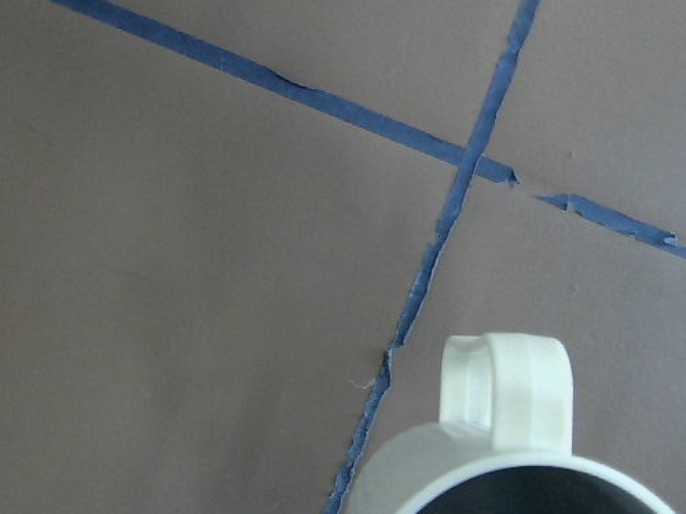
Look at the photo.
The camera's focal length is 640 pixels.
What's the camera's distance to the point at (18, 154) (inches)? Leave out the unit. 11.8
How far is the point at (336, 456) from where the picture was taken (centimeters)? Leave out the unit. 33.8
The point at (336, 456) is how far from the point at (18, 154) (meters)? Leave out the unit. 0.221
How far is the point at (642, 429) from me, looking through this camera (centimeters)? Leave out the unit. 36.7
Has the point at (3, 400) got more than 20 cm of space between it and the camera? yes
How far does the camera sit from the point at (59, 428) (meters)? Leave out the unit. 0.313
